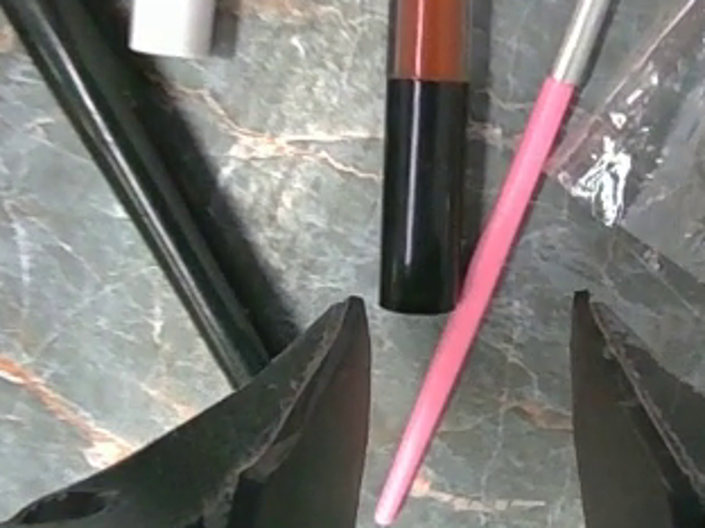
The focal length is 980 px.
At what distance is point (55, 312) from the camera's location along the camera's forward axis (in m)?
0.19

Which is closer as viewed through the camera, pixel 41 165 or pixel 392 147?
pixel 392 147

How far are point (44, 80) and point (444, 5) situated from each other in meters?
0.08

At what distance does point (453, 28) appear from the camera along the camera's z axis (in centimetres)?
15.4

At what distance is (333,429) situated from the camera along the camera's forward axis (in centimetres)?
11.3

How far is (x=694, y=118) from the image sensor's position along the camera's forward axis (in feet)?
0.51

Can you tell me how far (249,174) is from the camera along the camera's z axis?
0.18m

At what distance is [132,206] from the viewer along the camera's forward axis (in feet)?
0.56

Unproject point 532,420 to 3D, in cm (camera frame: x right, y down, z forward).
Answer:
(3.2, 2.8, 17.1)

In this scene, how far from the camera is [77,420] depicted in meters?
0.20

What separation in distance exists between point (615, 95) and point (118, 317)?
9.9 centimetres

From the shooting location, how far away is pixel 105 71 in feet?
0.56

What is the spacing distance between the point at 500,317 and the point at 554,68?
4.4cm

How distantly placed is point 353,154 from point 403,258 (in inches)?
0.87

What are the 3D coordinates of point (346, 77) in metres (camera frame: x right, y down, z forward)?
(-0.001, -0.032, 0.169)

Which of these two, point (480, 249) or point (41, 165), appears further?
point (41, 165)

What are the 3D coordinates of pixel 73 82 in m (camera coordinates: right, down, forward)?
(-0.046, -0.031, 0.169)

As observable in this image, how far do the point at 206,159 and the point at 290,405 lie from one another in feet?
0.28

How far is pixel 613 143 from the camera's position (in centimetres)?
15.9
